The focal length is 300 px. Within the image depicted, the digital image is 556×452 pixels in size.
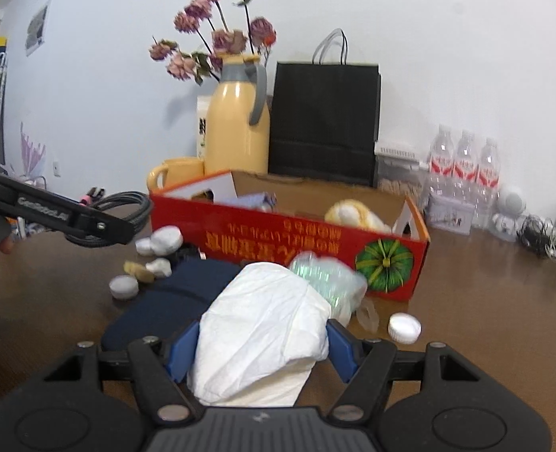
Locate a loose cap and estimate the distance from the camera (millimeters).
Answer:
[404, 327], 231 millimeters

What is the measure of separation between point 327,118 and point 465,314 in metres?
0.513

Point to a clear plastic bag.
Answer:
(325,279)

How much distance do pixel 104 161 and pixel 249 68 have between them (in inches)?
36.72

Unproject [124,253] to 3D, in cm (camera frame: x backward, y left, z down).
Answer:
(-34.7, 19.9, 3.3)

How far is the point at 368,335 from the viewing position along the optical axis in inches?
9.22

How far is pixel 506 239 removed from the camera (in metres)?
0.561

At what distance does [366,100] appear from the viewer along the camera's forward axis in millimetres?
588

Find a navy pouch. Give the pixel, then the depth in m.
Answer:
[165, 303], 0.208 m

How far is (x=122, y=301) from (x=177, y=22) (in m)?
0.717

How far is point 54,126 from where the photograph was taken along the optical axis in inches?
49.38

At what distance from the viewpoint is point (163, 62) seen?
89.6cm

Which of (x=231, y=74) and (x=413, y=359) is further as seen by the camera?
(x=231, y=74)

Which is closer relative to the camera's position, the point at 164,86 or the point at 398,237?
the point at 398,237

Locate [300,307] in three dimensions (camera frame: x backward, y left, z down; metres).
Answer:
(-0.136, -0.011, 0.038)

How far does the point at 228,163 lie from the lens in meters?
0.600

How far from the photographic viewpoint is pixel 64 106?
1181mm

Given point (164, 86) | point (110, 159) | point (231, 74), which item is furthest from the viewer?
point (110, 159)

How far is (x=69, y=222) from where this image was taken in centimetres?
15.7

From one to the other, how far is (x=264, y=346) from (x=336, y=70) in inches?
25.67
